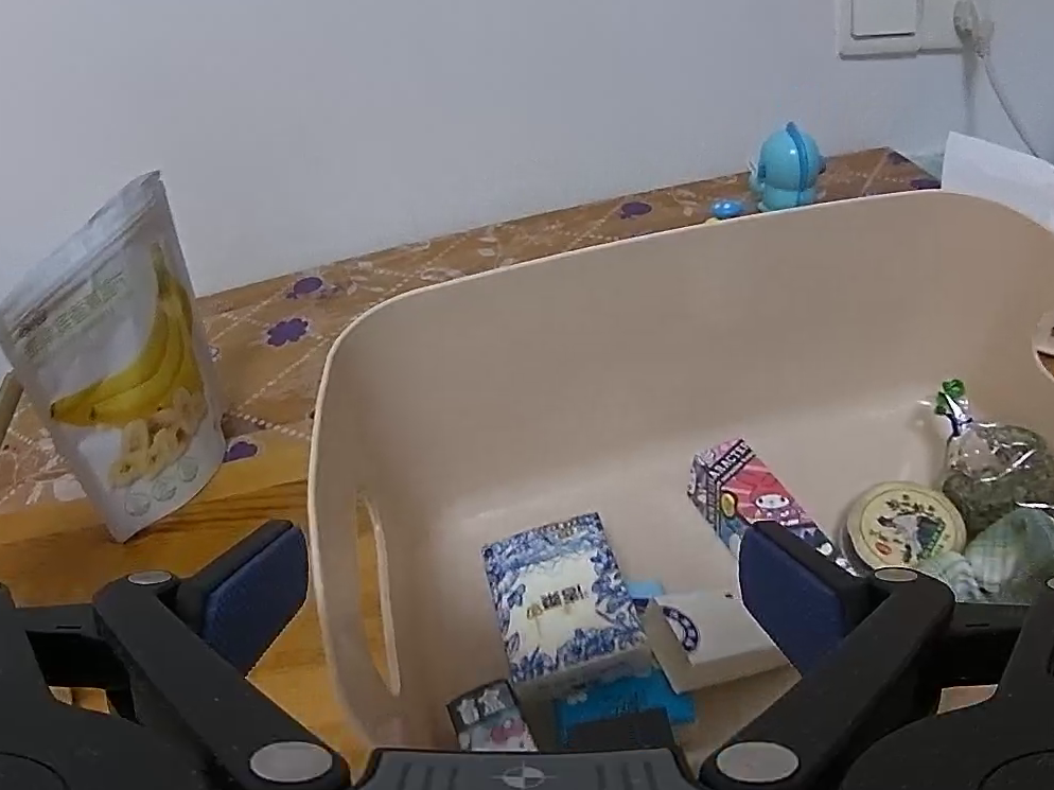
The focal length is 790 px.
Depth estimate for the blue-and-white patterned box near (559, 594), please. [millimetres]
Approx. 263 mm
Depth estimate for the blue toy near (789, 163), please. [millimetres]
Approx. 516 mm
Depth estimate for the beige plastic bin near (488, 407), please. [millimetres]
Approx. 320 mm
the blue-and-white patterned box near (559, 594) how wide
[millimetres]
Approx. 46 mm
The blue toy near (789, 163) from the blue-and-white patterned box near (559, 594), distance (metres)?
Approx. 0.371 m
